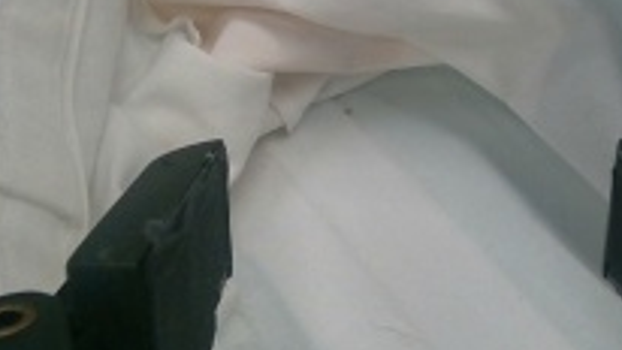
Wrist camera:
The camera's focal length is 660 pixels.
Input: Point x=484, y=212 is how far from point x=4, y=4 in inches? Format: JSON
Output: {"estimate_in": 6.7}
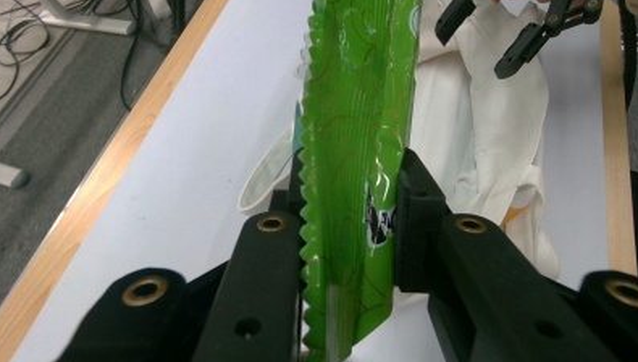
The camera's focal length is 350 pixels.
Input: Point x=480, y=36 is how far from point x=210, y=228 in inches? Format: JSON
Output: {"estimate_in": 13.6}
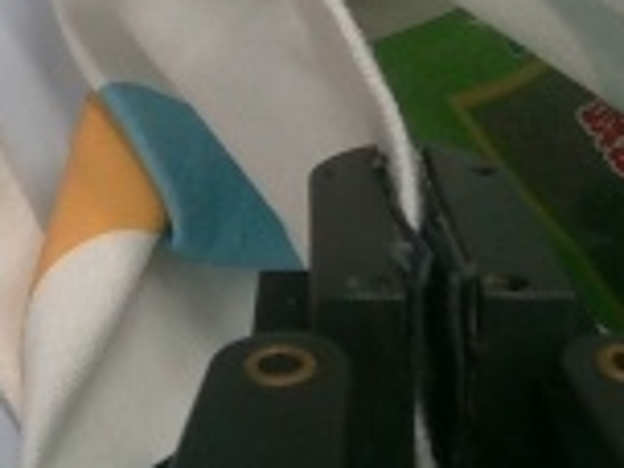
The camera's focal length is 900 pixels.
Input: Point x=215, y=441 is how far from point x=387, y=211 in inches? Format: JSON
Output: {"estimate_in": 1.5}
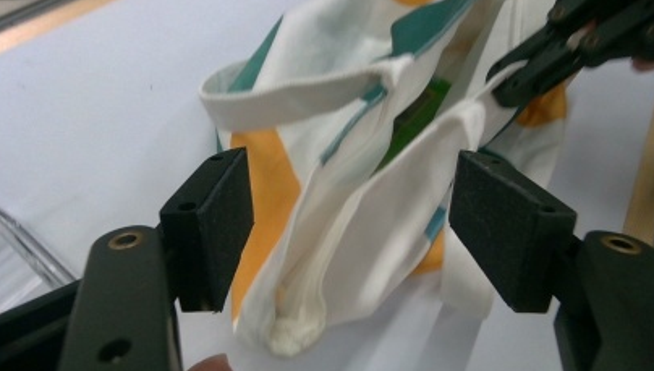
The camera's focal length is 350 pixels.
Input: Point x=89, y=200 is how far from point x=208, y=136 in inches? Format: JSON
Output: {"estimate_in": 3.6}
